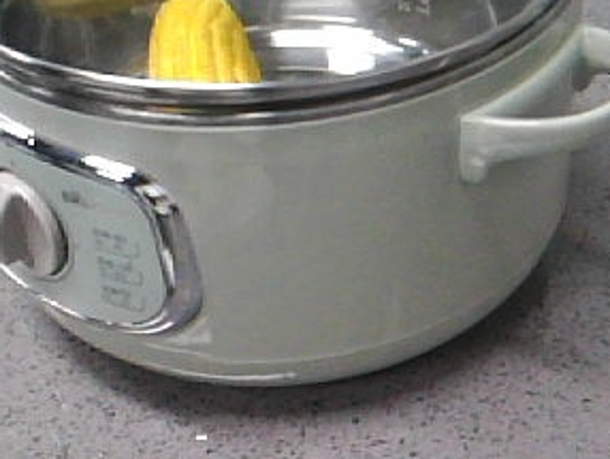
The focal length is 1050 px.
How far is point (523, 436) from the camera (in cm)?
39.2
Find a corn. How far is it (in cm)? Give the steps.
Location: (199, 41)
Endpoints: (152, 33), (246, 33)
Span in pixels = 246 − 152 = 94 px
Physical span ≈ 4.0 cm
Depth = focal length × physical span / span in pixels = 1050 × 4.0 / 94 = 44.7 cm
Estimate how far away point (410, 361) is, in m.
0.423
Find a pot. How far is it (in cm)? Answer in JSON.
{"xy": [312, 223], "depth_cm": 33.7}
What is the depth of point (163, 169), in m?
0.324
